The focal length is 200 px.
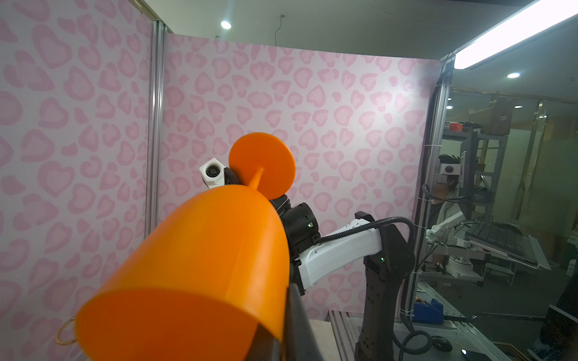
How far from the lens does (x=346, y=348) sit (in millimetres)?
652

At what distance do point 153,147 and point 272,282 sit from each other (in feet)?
2.75

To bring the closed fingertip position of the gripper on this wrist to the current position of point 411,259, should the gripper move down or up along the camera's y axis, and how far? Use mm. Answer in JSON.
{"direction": "down", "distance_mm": 92}

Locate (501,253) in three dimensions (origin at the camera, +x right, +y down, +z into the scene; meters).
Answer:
(0.611, 0.188, 0.560)

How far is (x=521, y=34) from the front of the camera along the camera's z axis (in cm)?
46.5

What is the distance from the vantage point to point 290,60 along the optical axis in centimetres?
75.1

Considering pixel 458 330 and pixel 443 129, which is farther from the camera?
pixel 458 330

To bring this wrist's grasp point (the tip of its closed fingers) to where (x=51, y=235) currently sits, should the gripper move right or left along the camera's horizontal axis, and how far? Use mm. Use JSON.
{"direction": "left", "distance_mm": 529}

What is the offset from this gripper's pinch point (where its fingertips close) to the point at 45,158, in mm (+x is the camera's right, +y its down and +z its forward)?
(-516, -97, 349)

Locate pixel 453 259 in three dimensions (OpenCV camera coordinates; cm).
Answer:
(101.6, 43.5, 118.6)

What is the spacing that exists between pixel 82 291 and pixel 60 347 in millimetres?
116

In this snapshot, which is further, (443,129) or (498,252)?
(443,129)

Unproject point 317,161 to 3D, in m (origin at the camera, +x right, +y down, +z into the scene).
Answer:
(0.138, -0.068, 0.781)

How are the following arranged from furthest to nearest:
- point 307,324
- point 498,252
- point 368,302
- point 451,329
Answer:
point 451,329 > point 498,252 > point 368,302 > point 307,324

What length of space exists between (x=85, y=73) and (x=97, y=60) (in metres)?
0.05

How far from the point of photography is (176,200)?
796 mm

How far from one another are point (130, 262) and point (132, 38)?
0.84 m

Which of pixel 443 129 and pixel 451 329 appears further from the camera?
pixel 451 329

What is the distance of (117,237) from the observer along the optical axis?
0.65m

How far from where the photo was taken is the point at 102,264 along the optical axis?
23.86 inches

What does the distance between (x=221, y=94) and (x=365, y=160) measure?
597mm

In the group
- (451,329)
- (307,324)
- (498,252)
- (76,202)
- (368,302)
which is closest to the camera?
(307,324)

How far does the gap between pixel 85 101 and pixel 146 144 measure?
233 millimetres

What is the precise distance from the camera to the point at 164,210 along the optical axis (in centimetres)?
80.0

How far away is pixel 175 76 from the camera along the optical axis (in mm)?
751

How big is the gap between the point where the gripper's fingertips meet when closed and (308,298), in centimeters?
83.2

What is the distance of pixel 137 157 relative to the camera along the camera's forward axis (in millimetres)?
706
